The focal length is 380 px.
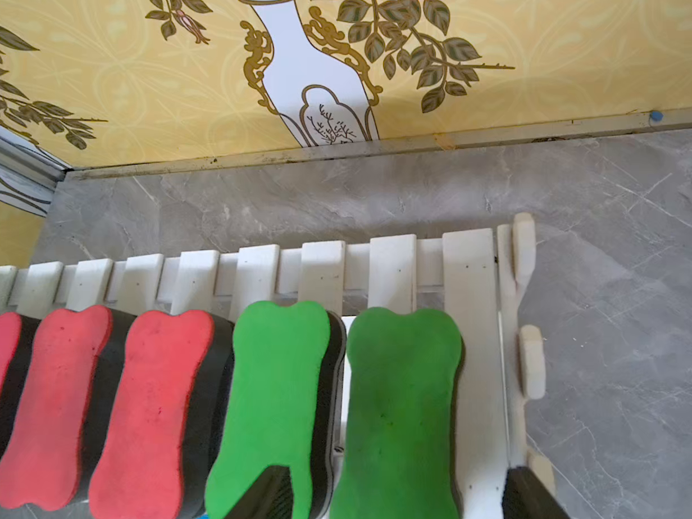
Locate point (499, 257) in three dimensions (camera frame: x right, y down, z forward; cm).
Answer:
(6.1, -0.1, 14.2)

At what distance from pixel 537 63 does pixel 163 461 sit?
0.464m

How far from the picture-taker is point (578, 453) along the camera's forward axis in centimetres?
33.2

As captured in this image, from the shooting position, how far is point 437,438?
0.358ft

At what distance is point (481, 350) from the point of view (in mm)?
134

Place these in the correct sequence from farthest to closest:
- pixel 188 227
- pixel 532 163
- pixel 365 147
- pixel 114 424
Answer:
pixel 188 227
pixel 365 147
pixel 532 163
pixel 114 424

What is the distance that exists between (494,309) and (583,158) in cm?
38.9

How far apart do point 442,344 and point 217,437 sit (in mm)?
89

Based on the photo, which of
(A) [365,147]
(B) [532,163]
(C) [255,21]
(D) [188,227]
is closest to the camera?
(C) [255,21]

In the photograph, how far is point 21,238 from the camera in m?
0.710

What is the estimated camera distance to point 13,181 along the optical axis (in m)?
0.699

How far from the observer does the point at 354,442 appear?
0.118 meters

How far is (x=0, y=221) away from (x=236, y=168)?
0.409 metres

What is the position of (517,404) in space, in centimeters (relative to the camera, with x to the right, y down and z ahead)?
(5.9, 4.7, 12.3)

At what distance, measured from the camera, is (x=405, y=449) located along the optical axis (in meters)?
0.111

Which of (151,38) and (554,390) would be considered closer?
(554,390)

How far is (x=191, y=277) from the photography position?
18.7cm

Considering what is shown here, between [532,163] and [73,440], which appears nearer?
[73,440]

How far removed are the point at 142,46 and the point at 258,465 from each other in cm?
48.1

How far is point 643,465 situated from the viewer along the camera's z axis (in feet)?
1.022

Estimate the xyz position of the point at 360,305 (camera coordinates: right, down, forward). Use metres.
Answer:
(0.007, 0.018, 0.161)

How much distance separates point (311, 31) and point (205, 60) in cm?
13.7

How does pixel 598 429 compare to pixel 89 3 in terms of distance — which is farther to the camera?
pixel 89 3
